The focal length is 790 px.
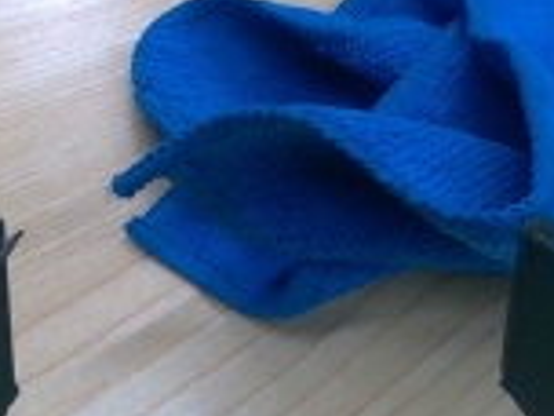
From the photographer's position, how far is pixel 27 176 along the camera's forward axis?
18.4 centimetres

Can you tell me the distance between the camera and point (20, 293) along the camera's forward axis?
0.535 feet

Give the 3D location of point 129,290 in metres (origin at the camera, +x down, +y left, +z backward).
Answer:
(0.018, 0.033, -0.170)

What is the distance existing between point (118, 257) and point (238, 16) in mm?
76

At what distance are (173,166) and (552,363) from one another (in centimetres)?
9.8

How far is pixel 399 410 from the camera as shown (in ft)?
0.540

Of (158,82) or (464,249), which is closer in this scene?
(464,249)

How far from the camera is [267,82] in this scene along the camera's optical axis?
0.687ft

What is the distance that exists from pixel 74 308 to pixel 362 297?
0.211 ft

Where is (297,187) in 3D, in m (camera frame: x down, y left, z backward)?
(-0.004, -0.004, -0.178)

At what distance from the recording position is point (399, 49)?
0.667 feet

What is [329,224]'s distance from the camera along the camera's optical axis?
176 millimetres

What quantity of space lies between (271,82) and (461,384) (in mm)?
89

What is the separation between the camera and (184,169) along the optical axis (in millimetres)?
174

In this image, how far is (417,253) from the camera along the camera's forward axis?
170 millimetres

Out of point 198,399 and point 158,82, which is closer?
point 198,399

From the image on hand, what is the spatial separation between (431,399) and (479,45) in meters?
0.082

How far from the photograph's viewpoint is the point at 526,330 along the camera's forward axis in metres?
0.100

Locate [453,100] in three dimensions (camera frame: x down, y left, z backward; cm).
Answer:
(-2.4, -3.9, -18.5)

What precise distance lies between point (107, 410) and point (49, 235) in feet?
0.147
